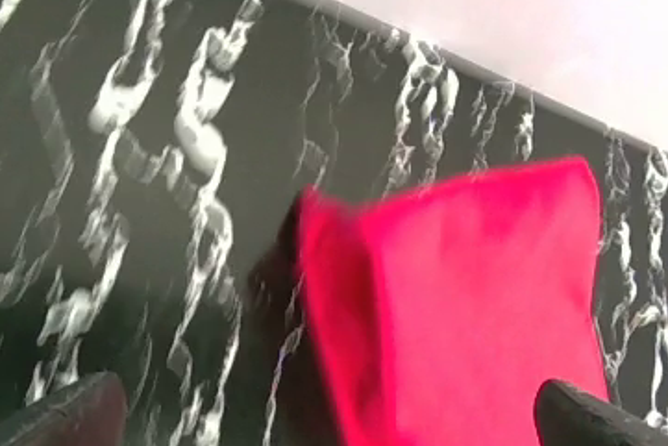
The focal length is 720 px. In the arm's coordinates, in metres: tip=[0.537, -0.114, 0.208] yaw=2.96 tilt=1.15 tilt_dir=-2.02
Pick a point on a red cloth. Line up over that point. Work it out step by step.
Red cloth: at (450, 291)
Spot straight below the gripper: (104, 429)
Error right in the picture ≈ 0.139 m
Error up in the picture ≈ 0.067 m
Picture right, in the arm's axes = (cos(yaw), sin(yaw)) = (cos(2.96), sin(2.96)) = (-0.984, 0.181)
Picture up, in the arm's axes = (-sin(yaw), cos(yaw)) = (-0.181, -0.984)
Move = error right × picture right + error up × picture up = 0.139 × (-0.984, 0.181) + 0.067 × (-0.181, -0.984) = (-0.149, -0.041) m
Target = tip + move = (0.537, -0.114) + (-0.149, -0.041) = (0.388, -0.155) m
Distance to move = √((-0.149)² + (-0.041)²) = 0.155 m
Lined up before moving (within 0.02 m)? 0.155 ≥ 0.02, so no
